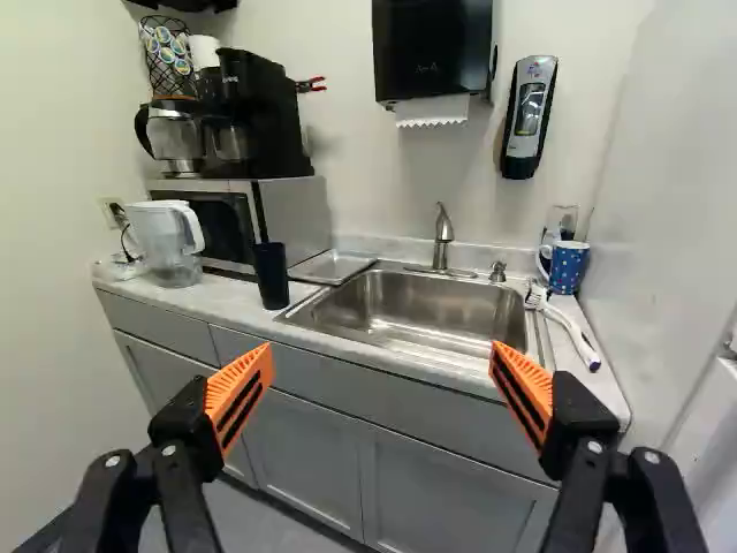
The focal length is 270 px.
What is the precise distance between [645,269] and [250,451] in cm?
114.2

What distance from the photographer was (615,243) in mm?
579

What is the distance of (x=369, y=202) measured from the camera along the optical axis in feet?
3.477

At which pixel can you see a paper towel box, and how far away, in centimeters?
(432, 47), 63.3 centimeters

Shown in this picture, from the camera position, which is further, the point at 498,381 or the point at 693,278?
the point at 693,278

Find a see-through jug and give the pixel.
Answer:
[171, 242]

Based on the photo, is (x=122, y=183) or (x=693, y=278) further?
(x=122, y=183)

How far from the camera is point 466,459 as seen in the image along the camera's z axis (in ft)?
1.834

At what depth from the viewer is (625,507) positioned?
101 millimetres

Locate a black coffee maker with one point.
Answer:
(266, 115)

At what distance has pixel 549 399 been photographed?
0.124 m

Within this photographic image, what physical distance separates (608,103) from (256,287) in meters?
1.096

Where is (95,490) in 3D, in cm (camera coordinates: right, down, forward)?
(-9.7, 6.9, 8.9)

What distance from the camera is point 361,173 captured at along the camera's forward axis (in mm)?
1028

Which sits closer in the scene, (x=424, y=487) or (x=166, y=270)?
(x=424, y=487)

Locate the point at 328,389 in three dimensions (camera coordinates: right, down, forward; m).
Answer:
(-0.123, 0.247, 0.665)

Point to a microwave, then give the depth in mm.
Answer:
[294,212], 939 mm

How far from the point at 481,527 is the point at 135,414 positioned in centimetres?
134.2

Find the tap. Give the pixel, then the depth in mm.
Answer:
(443, 230), 926 mm

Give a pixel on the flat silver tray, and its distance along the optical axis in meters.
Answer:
(335,269), 0.965 meters

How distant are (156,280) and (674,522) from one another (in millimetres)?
1169

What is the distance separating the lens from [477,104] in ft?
2.523

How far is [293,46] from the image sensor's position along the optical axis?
96.1 cm
